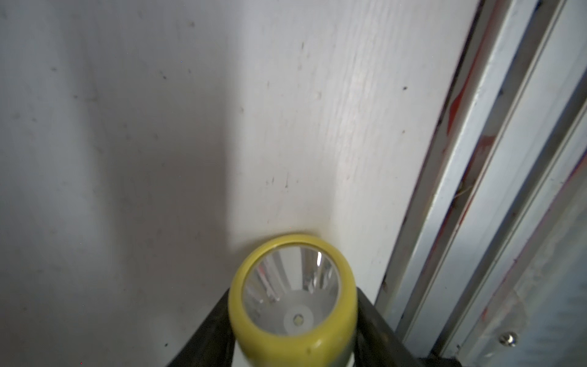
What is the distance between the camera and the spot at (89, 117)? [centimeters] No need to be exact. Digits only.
7
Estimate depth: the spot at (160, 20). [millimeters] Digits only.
65
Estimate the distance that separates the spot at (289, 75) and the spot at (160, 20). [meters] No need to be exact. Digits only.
0.04
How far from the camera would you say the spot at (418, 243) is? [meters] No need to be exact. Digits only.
0.10
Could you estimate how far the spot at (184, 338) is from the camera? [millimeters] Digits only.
119
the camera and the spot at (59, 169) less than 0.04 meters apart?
no
